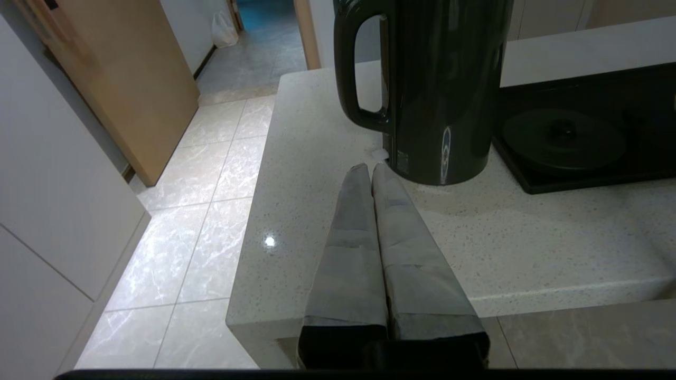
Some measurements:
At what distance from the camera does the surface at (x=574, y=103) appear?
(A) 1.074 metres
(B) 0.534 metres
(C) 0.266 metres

B

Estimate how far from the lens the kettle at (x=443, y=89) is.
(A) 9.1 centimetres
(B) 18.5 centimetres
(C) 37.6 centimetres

C

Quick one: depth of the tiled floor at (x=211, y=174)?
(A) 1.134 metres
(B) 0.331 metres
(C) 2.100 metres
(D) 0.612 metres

C

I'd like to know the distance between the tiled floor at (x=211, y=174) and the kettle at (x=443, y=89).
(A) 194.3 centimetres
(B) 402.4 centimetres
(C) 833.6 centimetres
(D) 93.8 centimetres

A

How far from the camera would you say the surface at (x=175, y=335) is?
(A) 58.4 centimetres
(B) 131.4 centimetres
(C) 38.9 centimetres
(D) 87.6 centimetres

B

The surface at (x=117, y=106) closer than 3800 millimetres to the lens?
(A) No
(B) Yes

B

